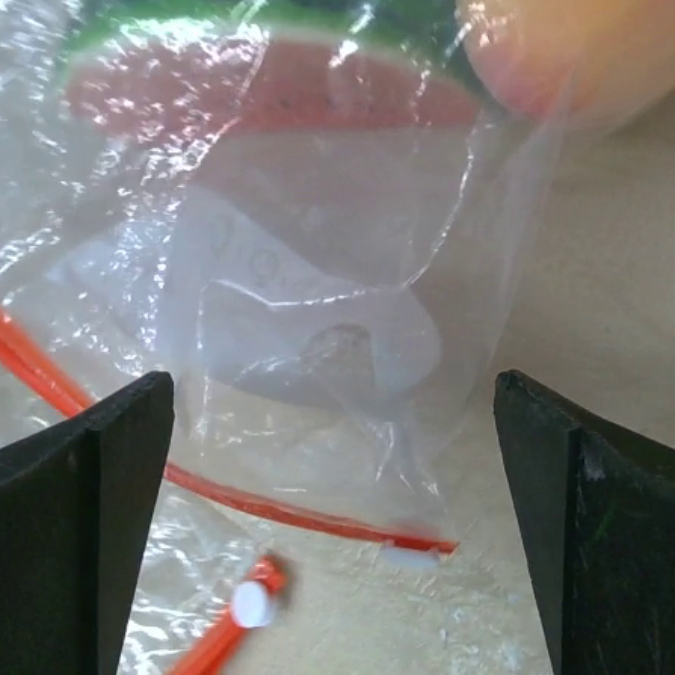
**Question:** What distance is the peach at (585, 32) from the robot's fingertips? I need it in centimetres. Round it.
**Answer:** around 10 centimeters

